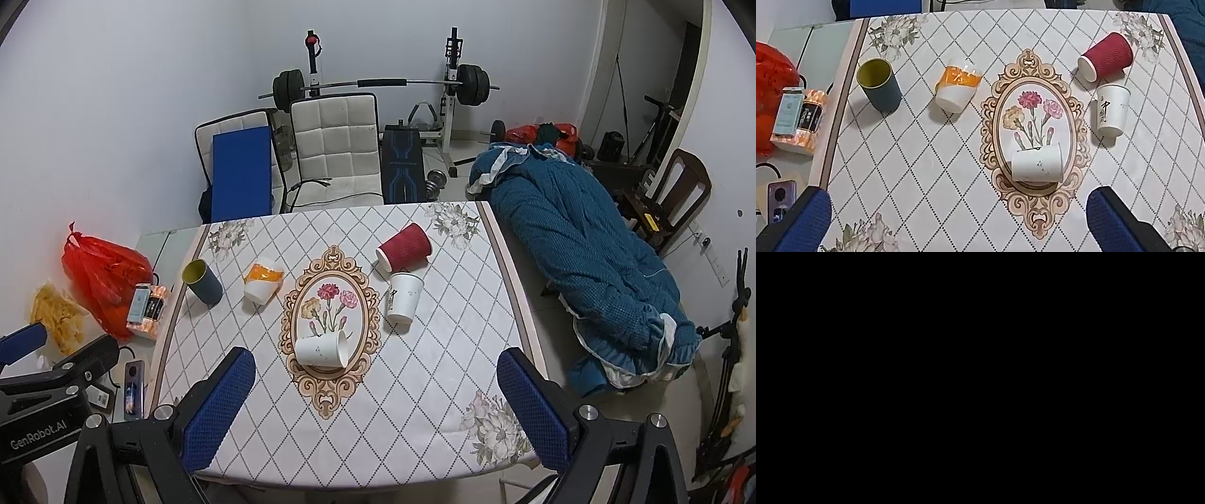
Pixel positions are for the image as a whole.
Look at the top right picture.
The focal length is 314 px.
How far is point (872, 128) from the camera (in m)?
0.651
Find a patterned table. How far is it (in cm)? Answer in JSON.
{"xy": [934, 208], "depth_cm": 54.9}
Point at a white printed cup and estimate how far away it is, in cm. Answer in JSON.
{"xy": [1112, 109], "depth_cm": 56.0}
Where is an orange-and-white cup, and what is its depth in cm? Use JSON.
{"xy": [956, 88], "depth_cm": 60.8}
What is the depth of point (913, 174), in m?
0.589
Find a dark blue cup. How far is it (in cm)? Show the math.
Pixel: (879, 85)
Endpoints: (864, 93), (896, 79)
Size in pixels = sqrt((896 - 864)^2 + (93 - 79)^2) = 35 px
Actual size ≈ 6.6 cm
Distance = focal length * actual size / size in pixels = 314 * 6.6 / 35 = 59.2 cm
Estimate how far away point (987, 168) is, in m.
0.585
